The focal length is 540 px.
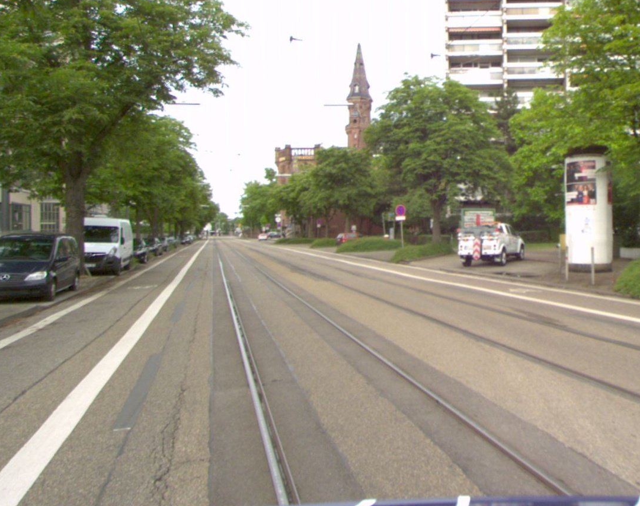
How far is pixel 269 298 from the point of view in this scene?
570 inches

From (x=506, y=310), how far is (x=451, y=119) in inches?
789

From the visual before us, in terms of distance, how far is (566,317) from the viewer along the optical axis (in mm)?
9112

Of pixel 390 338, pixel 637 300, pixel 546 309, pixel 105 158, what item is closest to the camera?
pixel 390 338

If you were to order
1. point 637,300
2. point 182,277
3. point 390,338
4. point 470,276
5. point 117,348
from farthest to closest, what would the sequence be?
point 182,277 > point 470,276 > point 637,300 > point 117,348 > point 390,338

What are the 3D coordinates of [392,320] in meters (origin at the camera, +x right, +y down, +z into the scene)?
(1.40, 1.25, 10.02)

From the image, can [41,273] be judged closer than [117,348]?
No

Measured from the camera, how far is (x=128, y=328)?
443 inches

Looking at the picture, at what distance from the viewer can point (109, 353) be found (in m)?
8.96

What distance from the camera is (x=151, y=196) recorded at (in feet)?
139

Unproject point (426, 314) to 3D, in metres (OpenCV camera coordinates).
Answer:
(2.17, 1.21, 10.62)

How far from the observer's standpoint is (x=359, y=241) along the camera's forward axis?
42423 mm

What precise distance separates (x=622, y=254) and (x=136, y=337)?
19.5m

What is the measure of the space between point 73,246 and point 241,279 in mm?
5090

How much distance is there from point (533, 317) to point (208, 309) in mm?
7020

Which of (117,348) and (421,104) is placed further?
(421,104)

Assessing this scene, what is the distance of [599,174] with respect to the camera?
15644 mm

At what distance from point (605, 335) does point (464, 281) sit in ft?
33.2

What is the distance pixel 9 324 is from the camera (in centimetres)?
1277

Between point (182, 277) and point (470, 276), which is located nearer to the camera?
point (470, 276)

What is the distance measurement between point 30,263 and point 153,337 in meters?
7.81

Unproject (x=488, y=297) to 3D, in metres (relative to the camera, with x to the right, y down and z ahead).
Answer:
(4.07, 1.09, 12.46)

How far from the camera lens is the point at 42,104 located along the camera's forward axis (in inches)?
739
